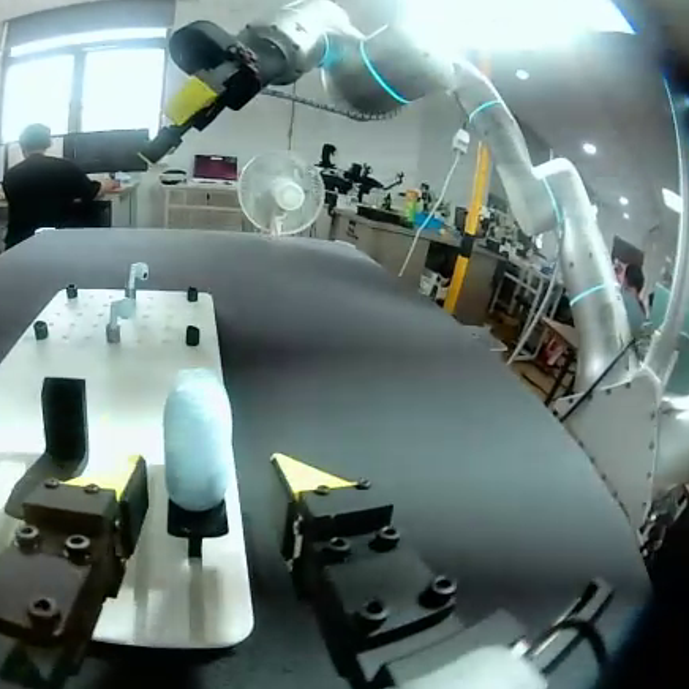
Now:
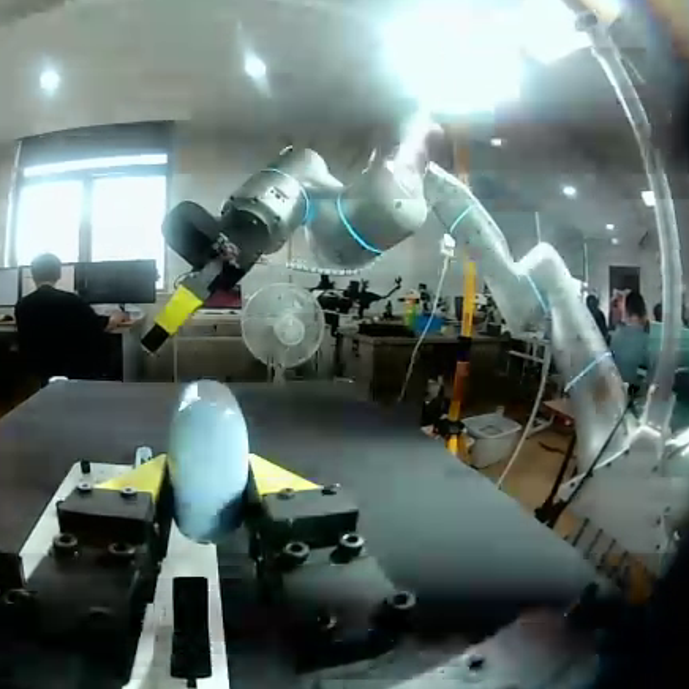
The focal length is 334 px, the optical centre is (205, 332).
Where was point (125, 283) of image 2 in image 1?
[116, 152]
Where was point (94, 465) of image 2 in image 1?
[78, 293]
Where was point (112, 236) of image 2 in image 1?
[105, 110]
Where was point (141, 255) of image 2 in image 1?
[133, 125]
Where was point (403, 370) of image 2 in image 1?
[402, 254]
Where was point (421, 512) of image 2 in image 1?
[438, 368]
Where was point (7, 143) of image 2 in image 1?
out of view
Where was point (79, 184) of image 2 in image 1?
[70, 58]
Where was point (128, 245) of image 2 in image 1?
[120, 117]
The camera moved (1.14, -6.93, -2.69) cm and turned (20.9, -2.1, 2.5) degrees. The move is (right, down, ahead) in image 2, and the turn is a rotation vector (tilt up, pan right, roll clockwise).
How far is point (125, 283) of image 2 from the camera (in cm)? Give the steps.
Match in image 1: (116, 152)
Lens distortion: too large to triangulate
Estimated depth ≈ 238.1 cm
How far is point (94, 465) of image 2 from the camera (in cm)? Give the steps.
Match in image 1: (78, 293)
Lens distortion: too large to triangulate
Estimated depth ≈ 35.0 cm
